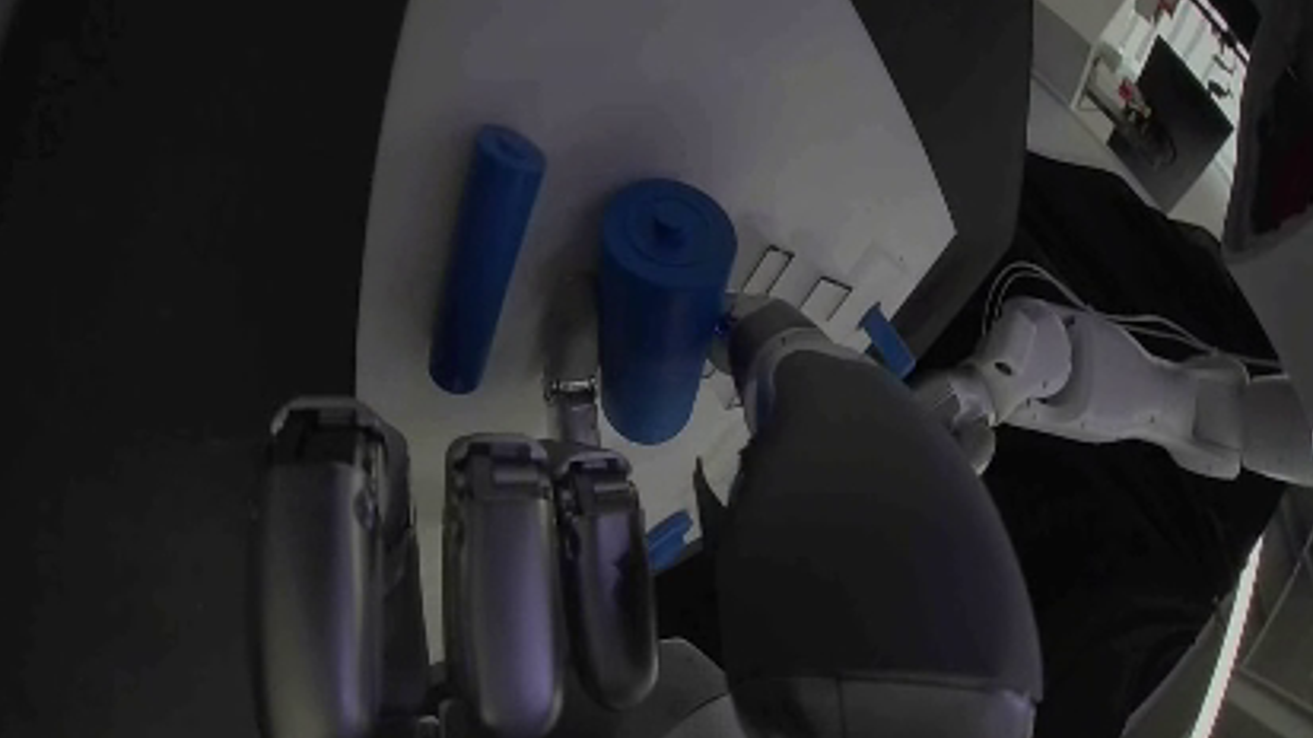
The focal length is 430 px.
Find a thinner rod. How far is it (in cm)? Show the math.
Pixel: (481, 256)
Edge pixels: (442, 390), (516, 133)
Apparent size = √((516 - 442)² + (390 - 133)²) = 267 px
True size ≈ 5.2 cm
Distance = focal length · true size / apparent size = 430 · 5.2 / 267 = 8.4 cm
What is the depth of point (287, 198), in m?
0.060
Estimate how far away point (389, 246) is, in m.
0.078
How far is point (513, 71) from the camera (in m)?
0.069
